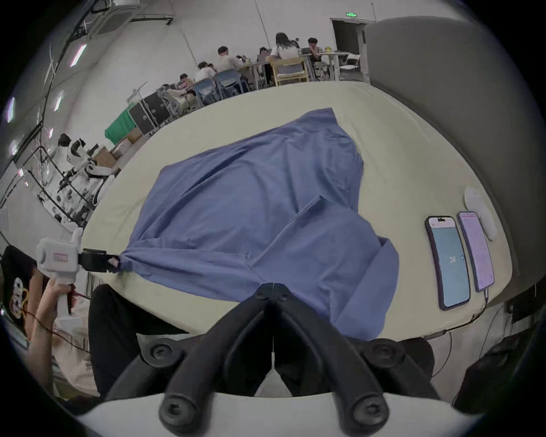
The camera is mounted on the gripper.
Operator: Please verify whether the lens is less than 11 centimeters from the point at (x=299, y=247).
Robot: No
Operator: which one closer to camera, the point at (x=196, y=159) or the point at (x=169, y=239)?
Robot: From the camera's viewpoint, the closer of the point at (x=196, y=159) and the point at (x=169, y=239) is the point at (x=169, y=239).
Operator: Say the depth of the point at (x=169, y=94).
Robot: The depth of the point at (x=169, y=94) is 239 centimeters.
